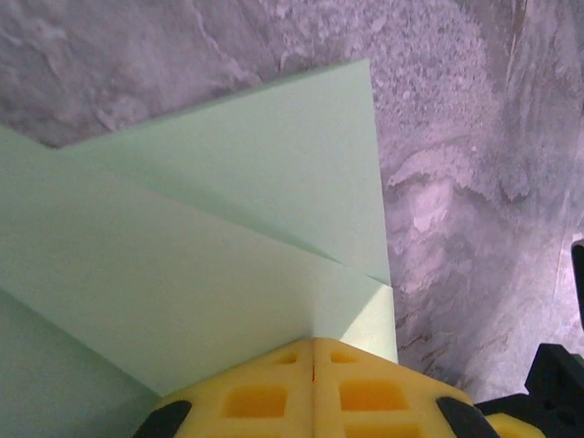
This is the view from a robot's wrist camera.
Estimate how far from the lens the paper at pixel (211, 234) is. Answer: 2.8 in.
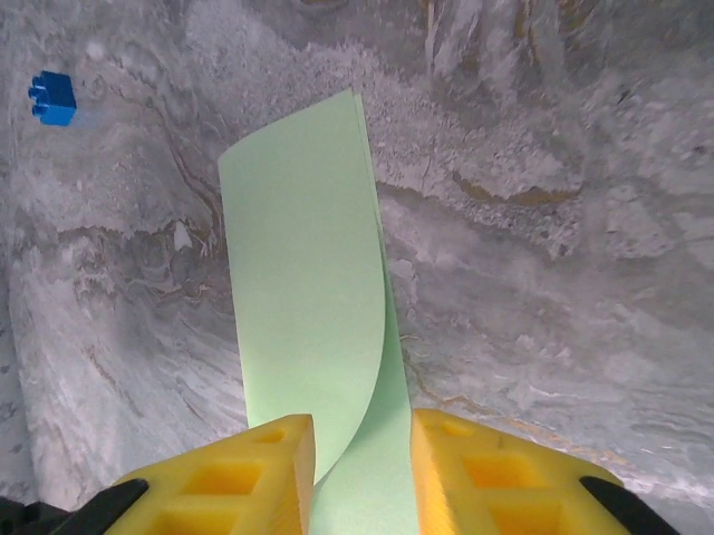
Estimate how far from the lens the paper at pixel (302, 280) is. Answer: 7.9 in.
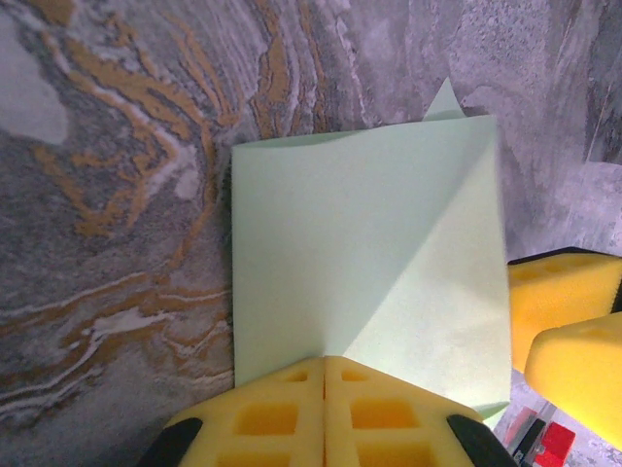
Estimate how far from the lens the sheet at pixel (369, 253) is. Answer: 3.6 in.
